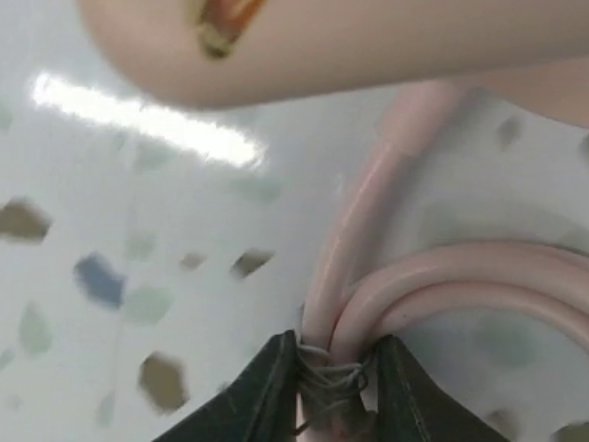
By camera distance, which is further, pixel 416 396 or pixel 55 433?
pixel 55 433

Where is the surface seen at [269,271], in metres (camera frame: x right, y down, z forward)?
(-0.006, 0.012, 0.151)

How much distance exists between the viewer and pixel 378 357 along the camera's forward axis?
144mm

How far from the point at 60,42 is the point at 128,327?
7.2 centimetres

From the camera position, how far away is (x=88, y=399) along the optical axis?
0.183 m

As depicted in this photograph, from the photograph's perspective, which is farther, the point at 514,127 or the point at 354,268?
the point at 354,268

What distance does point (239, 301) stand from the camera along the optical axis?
0.157 meters

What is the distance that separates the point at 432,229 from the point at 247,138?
0.045 metres

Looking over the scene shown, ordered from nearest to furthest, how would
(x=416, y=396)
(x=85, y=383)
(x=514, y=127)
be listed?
(x=416, y=396), (x=514, y=127), (x=85, y=383)

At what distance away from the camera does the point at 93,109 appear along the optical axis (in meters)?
0.150

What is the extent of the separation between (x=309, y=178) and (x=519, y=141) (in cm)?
4.5

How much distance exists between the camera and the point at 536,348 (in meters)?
0.139

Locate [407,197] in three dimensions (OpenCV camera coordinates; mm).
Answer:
(24, -5, 136)

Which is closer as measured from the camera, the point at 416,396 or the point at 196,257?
the point at 416,396

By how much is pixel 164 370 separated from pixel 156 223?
0.043 meters

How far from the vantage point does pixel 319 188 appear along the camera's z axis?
0.141m

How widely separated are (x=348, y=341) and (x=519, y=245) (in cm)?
4.5

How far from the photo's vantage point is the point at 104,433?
186 mm

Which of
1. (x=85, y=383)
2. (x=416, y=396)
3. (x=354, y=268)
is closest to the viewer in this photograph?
(x=416, y=396)

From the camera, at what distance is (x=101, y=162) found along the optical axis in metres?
0.154

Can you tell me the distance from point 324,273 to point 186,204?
3.6 centimetres

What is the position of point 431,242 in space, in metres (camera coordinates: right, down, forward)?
(0.030, 0.005, 0.138)

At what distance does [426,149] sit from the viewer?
13.1 centimetres
